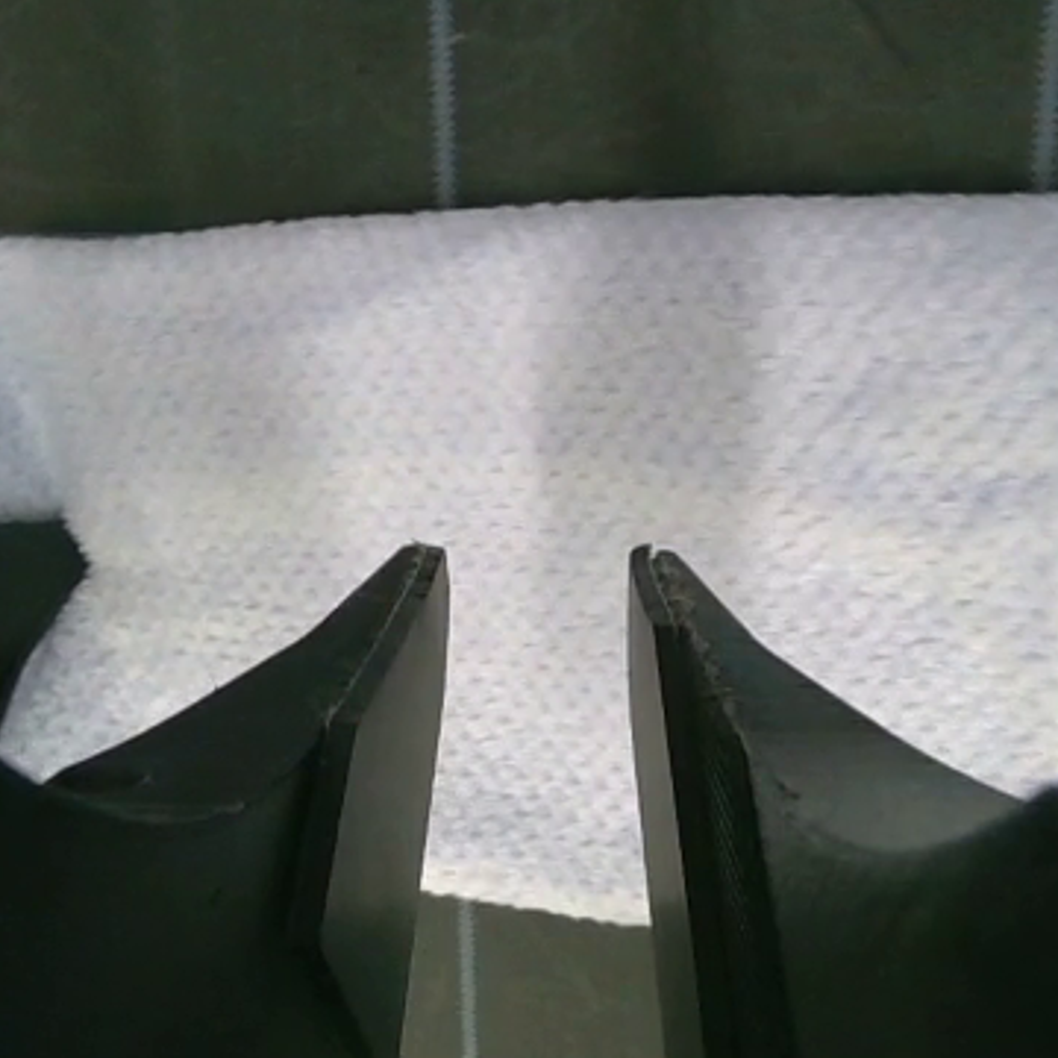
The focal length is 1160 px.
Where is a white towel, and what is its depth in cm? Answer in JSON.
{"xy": [853, 401], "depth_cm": 18.8}
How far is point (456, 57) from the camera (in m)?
0.209
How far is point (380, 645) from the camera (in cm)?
10.4
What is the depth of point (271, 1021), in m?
0.065
